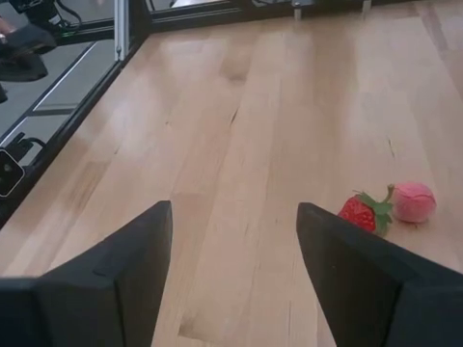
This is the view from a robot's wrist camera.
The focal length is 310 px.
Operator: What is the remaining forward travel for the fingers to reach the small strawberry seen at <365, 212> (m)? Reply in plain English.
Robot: About 0.114 meters, forward only.
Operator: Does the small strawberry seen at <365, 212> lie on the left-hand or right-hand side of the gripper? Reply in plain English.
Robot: I'd say right.
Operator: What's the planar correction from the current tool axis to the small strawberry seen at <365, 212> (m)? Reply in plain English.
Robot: Move 0.110 meters to the right and 0.055 meters down.
